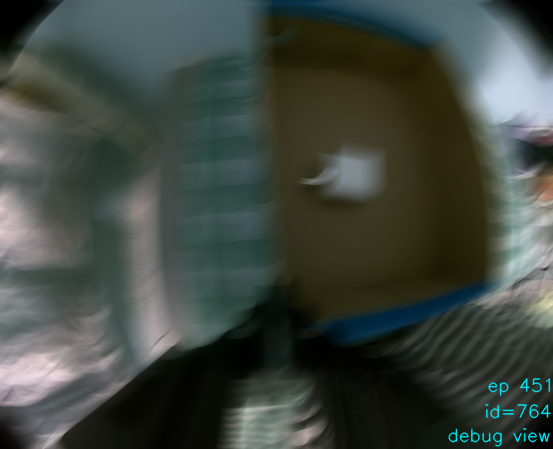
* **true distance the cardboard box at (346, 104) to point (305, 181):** 122 mm.
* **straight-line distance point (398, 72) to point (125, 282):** 724 mm.
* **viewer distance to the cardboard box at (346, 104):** 222 mm.
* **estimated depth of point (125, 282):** 446 mm.
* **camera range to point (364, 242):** 222 mm.
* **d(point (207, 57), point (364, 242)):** 333 mm.
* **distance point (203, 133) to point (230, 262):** 151 mm.
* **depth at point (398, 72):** 208 mm.
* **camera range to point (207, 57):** 220 mm.
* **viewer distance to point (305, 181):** 219 mm.
